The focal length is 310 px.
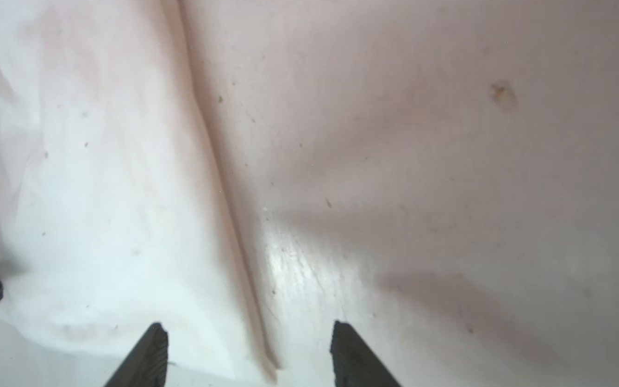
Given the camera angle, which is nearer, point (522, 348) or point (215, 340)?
point (522, 348)

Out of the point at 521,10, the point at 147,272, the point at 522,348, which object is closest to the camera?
the point at 521,10

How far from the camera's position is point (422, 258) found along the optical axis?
11.3 centimetres

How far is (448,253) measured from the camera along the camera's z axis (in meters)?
0.11

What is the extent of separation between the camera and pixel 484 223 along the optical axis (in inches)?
4.15

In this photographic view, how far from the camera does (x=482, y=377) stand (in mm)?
118

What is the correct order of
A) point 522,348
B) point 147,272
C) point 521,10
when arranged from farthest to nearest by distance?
point 147,272, point 522,348, point 521,10

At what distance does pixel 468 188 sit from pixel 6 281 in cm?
29.0

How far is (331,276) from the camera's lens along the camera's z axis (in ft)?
0.41

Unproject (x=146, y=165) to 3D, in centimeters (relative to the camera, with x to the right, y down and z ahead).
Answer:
(-6.9, -1.1, 12.1)

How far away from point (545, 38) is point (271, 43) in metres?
0.08

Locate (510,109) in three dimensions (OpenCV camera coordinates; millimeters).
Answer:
(53, -22, 96)

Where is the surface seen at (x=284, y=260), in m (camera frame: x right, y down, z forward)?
(-0.011, 0.025, 0.129)

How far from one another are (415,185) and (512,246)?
0.097ft

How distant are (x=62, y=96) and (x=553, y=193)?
0.18 m

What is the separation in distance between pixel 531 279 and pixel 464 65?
0.199ft

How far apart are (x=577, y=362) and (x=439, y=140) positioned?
2.69 inches

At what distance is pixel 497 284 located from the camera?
4.29 inches

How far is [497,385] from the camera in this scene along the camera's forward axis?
117 mm

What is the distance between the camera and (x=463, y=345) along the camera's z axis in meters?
0.12

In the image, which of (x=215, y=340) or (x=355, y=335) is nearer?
(x=355, y=335)

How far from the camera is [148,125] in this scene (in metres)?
0.12

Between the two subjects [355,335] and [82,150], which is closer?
[355,335]
